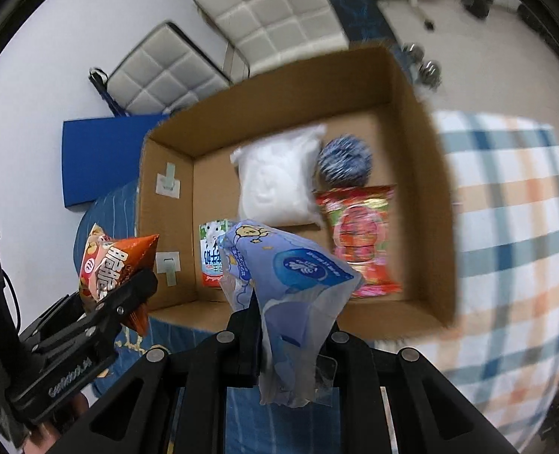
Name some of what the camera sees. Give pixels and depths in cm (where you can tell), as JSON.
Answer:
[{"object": "blue tissue pack", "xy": [291, 279]}, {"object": "box", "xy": [414, 103], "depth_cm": 13.6}]

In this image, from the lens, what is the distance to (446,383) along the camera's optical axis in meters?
0.043

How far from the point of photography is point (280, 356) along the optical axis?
7.1 cm

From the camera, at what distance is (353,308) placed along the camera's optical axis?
0.689ft

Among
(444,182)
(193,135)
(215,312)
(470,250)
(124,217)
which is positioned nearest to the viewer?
(444,182)

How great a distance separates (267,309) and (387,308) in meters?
0.161

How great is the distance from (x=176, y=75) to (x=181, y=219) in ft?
2.066

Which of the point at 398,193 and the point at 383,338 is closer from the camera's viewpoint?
the point at 383,338

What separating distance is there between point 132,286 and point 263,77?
0.229m

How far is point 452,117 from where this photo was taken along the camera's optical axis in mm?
192

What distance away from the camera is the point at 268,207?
232mm

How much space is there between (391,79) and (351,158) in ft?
0.326

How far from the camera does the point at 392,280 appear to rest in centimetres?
21.1

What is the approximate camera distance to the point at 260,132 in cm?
31.3

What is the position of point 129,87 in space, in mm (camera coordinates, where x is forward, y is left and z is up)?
(593, 547, 513)

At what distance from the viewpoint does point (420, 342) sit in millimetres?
194

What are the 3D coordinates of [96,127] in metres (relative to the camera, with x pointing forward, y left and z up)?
(0.528, 0.601, 0.333)

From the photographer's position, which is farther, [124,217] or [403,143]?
[124,217]
